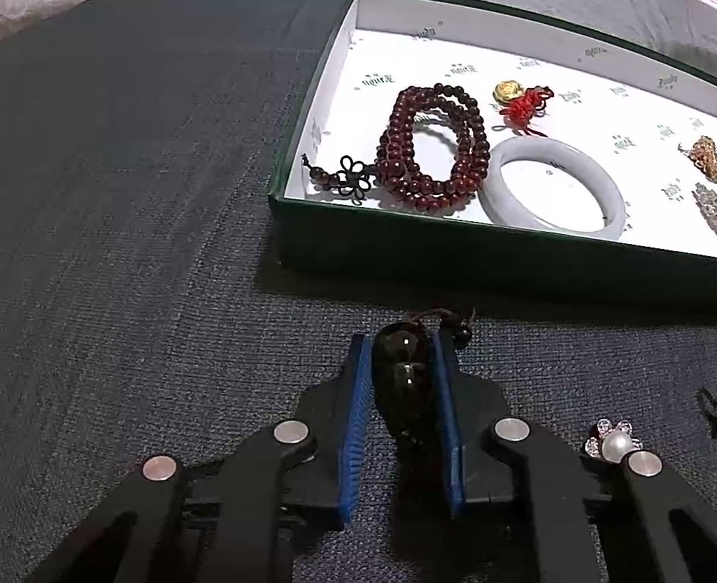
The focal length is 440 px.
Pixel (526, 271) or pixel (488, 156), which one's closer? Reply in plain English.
For pixel (488, 156) versus pixel (526, 271), closer to the camera is pixel (526, 271).
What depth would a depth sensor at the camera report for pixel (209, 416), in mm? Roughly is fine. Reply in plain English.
Looking through the camera, pixel (209, 416) is about 120 millimetres away.
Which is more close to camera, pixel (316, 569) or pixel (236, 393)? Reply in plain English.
Of the two, pixel (316, 569) and pixel (236, 393), the one nearest the camera is pixel (316, 569).
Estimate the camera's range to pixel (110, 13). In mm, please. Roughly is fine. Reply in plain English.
Looking through the camera, pixel (110, 13) is about 307 millimetres away.
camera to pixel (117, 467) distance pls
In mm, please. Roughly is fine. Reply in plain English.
Pixel (117, 467) appears at a camera distance of 107 millimetres.
